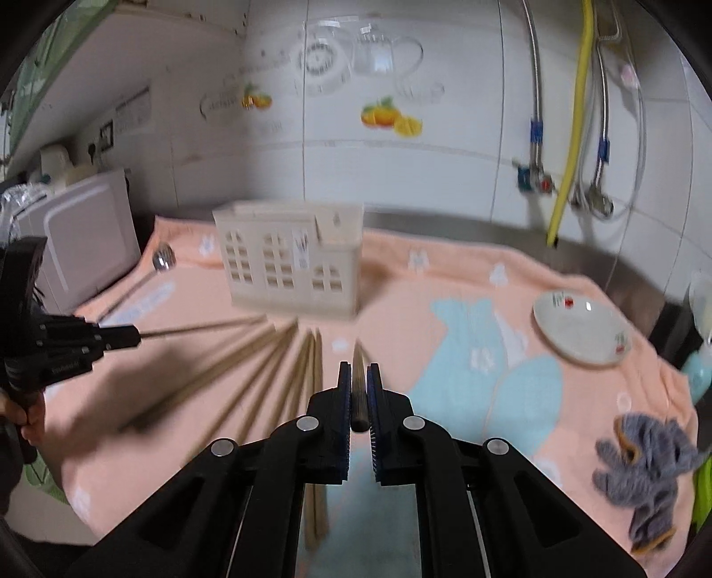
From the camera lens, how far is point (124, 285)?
0.43 m

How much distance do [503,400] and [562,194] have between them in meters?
0.37

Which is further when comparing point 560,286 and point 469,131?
point 560,286

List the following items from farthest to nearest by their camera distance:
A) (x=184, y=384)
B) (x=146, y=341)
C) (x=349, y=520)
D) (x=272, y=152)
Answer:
(x=272, y=152) > (x=146, y=341) > (x=184, y=384) > (x=349, y=520)

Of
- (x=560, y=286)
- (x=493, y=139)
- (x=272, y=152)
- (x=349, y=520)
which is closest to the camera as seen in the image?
(x=349, y=520)

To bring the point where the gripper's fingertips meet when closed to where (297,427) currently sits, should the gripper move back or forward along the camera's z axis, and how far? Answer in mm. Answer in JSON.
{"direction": "back", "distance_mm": 56}

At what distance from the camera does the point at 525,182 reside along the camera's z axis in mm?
359

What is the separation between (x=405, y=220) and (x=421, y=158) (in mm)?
109

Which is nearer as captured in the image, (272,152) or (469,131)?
(469,131)

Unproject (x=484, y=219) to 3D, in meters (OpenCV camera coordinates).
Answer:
(0.221, -0.142, 0.418)

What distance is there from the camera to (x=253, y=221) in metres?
0.30

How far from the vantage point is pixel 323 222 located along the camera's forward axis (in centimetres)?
35.0

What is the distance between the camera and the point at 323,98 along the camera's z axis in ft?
1.18

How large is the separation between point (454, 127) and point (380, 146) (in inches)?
4.98

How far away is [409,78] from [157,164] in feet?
1.88

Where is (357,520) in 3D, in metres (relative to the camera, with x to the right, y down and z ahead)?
(0.002, 0.161, 0.154)

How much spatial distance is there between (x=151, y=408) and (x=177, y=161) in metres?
0.52

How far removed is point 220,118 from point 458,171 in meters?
0.46

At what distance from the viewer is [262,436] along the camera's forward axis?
214mm

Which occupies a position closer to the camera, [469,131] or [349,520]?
[349,520]

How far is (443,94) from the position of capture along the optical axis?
1.058 ft

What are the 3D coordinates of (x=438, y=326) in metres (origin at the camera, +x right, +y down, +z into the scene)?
(0.113, 0.032, 0.358)

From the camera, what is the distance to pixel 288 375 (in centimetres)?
27.9

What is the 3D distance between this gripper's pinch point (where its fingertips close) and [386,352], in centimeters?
19.1

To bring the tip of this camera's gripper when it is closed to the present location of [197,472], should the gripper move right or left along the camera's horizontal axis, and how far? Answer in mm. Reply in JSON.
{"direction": "left", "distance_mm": 40}

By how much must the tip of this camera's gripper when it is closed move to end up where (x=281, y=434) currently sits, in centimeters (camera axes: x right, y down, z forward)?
(-2.2, 0.1, -5.9)

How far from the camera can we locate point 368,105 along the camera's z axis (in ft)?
1.17
